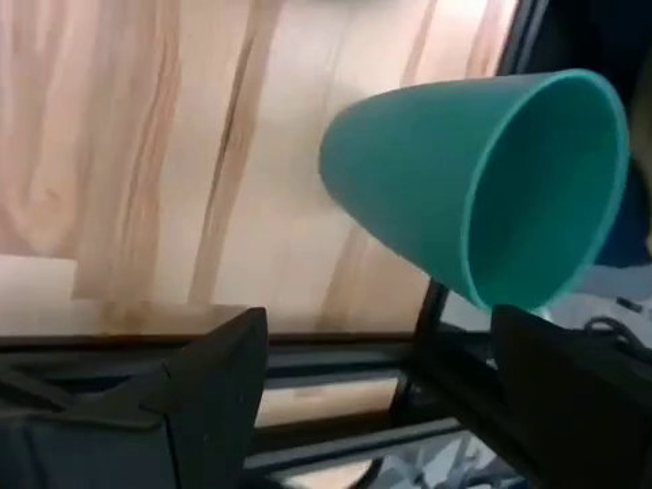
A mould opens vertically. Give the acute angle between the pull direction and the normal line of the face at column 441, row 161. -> about 86°
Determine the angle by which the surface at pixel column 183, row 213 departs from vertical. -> about 90°
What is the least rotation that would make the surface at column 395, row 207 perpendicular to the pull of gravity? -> about 85°
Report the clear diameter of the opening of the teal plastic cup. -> about 3.0 in
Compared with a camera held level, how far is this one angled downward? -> about 53°
